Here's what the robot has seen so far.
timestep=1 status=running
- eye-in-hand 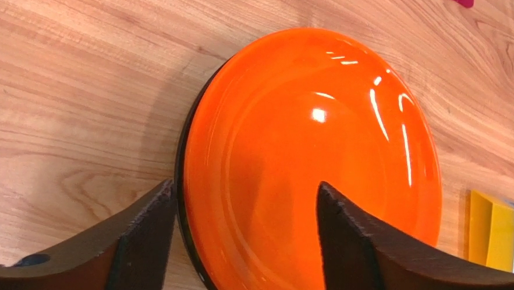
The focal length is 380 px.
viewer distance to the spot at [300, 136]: 198 mm.
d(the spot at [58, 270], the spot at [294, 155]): 144 mm.
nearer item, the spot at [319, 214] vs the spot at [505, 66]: The spot at [319, 214].
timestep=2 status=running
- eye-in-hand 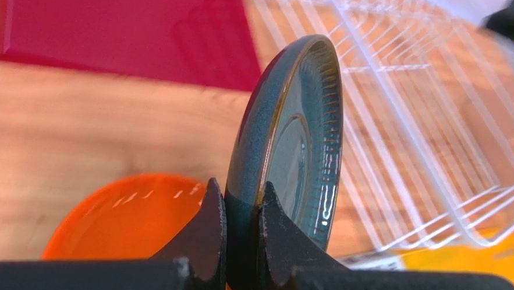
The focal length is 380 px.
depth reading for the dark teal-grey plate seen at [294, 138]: 185 mm.
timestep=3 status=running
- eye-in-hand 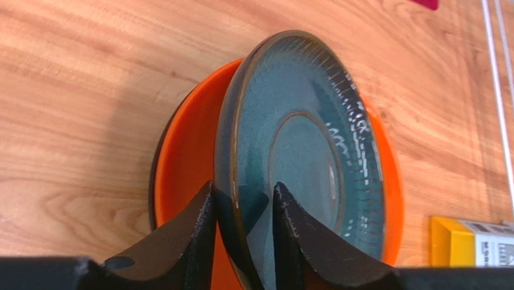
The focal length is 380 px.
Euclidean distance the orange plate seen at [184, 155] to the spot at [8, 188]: 81 mm.
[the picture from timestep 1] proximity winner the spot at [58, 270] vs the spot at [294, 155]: The spot at [58, 270].
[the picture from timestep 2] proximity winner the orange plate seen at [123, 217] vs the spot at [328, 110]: The spot at [328, 110].
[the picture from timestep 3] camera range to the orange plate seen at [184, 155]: 173 mm.
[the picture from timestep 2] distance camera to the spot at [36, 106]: 269 mm.
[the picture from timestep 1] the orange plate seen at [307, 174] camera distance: 197 mm.
